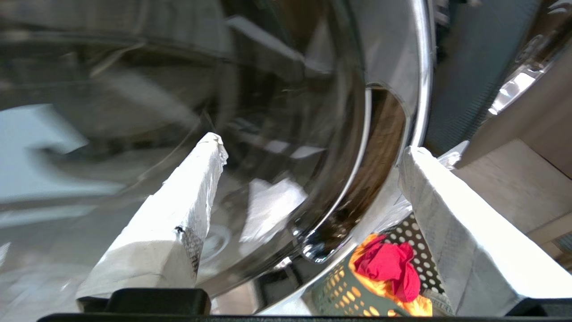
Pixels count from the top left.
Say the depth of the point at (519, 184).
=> I'd estimate 1082 millimeters.
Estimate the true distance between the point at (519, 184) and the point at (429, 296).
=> About 759 millimeters, straight-line.
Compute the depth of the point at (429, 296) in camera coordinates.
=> Its depth is about 629 millimeters.
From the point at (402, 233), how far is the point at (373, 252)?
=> Around 79 millimeters.
